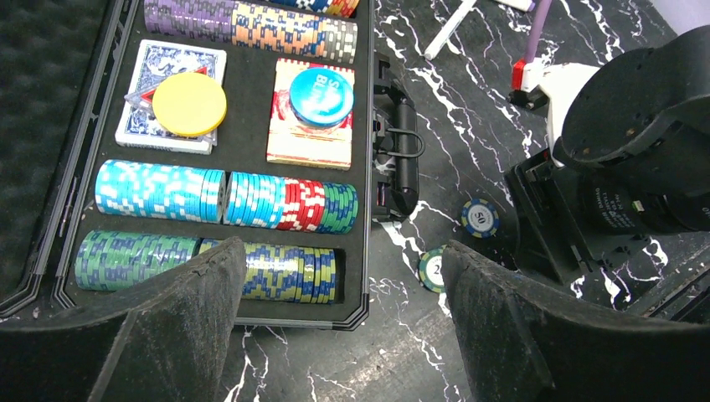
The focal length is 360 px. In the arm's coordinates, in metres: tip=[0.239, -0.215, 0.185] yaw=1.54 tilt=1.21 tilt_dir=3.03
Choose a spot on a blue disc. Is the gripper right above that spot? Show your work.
Blue disc: pixel (321, 90)
Where the gripper would land: (313, 278)
Offset right in the picture ≈ 0.000 m
Offset up in the picture ≈ 0.142 m
Picture right, in the arm's axes = (cos(yaw), sin(yaw)) = (cos(1.54), sin(1.54)) = (0.031, 1.000)
Picture up, in the arm's axes = (-sin(yaw), cos(yaw)) = (-1.000, 0.031)
Move = offset right × picture right + offset up × picture up = 0.000 × (0.031, 1.000) + 0.142 × (-1.000, 0.031) = (-0.142, 0.004) m
New position = tip + move = (0.239, -0.215) + (-0.142, 0.004) = (0.097, -0.211) m
Distance to move = √((-0.142)² + 0.004²) = 0.142 m
Lined up (within 0.02 m)? 0.142 ≥ 0.02, so no
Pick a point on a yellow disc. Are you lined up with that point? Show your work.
Yellow disc: pixel (188, 96)
Where the gripper would land: (313, 278)
Offset right in the picture ≈ -0.096 m
Offset up in the picture ≈ 0.125 m
Picture right, in the arm's axes = (cos(yaw), sin(yaw)) = (cos(1.54), sin(1.54)) = (0.031, 1.000)
Picture up, in the arm's axes = (-sin(yaw), cos(yaw)) = (-1.000, 0.031)
Move = offset right × picture right + offset up × picture up = -0.096 × (0.031, 1.000) + 0.125 × (-1.000, 0.031) = (-0.128, -0.092) m
New position = tip + move = (0.239, -0.215) + (-0.128, -0.092) = (0.111, -0.307) m
Distance to move = √((-0.128)² + (-0.092)²) = 0.158 m
Lined up (within 0.02 m)? 0.158 ≥ 0.02, so no
